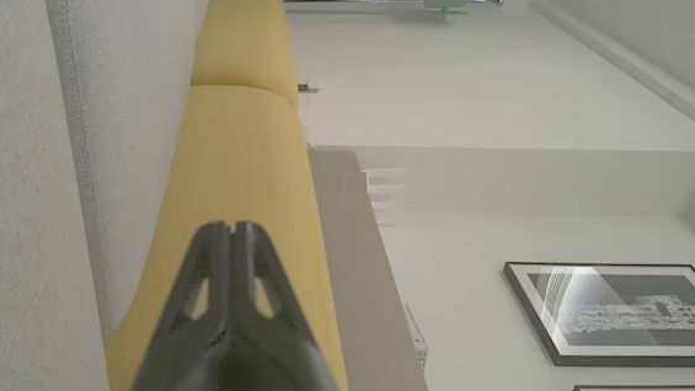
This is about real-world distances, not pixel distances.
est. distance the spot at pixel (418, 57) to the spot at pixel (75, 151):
2.56 m.
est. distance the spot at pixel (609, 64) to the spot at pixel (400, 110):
1.28 m.
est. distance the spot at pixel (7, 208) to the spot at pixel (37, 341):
0.09 m.
